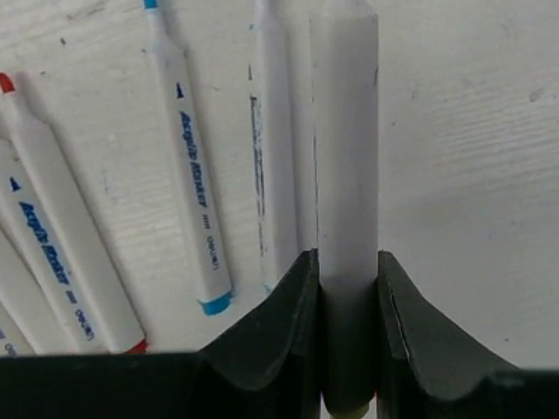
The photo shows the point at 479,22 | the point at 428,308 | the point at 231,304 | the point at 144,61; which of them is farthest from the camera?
the point at 231,304

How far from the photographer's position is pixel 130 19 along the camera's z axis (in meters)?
0.187

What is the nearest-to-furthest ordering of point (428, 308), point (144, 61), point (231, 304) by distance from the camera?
point (428, 308) < point (144, 61) < point (231, 304)

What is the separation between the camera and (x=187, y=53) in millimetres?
187

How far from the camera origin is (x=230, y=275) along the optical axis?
0.688ft

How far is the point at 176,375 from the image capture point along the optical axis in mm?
36

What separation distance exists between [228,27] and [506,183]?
105 millimetres

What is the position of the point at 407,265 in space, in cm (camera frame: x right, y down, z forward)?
(4.5, 2.0, 19.6)

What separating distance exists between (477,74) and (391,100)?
29mm

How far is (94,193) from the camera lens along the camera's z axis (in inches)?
8.25

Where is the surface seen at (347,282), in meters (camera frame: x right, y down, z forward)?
(0.014, 0.015, 0.115)

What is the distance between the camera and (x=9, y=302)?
22.4 cm

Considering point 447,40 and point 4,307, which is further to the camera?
point 4,307

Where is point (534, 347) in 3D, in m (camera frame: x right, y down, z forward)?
(0.093, 0.050, 0.197)

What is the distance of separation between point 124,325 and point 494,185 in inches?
5.61

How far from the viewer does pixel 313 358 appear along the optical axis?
0.095m

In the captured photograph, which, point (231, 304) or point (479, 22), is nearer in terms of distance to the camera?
point (479, 22)

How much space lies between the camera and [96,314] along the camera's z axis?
215mm

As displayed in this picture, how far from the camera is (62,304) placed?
0.216 m

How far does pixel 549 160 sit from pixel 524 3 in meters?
0.051

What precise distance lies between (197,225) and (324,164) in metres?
0.102

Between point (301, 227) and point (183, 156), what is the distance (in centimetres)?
4.7
